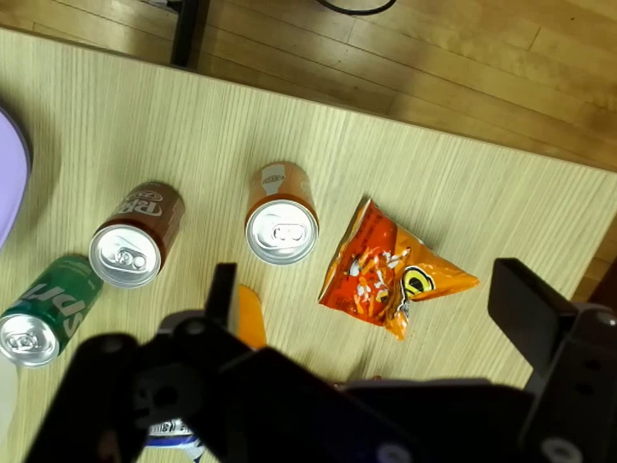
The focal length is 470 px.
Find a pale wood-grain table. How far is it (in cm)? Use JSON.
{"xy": [504, 206], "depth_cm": 44.7}
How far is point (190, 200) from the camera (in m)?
0.451
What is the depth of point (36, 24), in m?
1.047
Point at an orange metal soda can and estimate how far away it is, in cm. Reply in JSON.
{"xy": [280, 211], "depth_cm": 34.0}
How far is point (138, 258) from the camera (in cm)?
35.6
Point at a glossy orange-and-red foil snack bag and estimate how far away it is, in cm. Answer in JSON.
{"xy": [376, 277], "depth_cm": 43.5}
